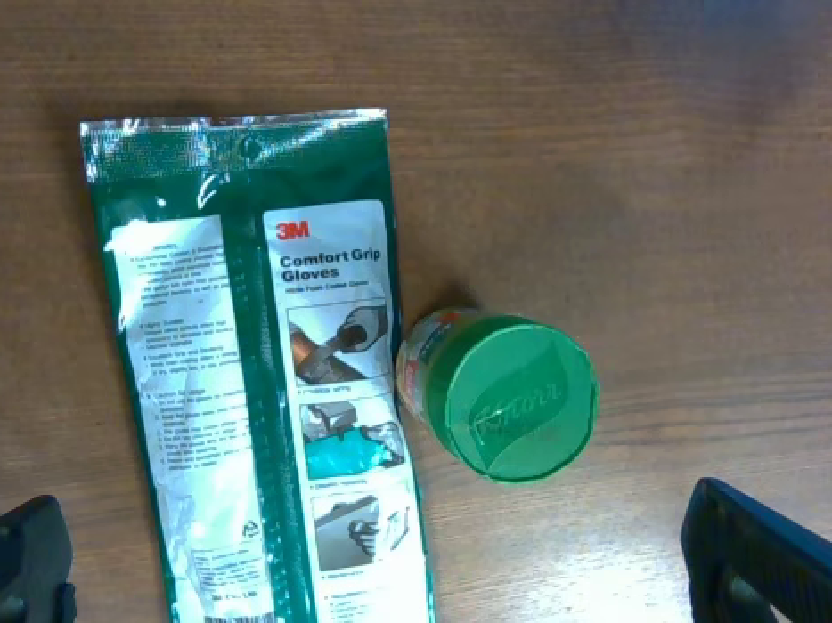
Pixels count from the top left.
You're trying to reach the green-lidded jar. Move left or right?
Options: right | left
right
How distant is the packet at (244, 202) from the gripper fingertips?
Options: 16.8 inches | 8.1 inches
8.1 inches
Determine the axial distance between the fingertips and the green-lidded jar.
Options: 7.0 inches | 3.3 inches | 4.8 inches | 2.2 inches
4.8 inches
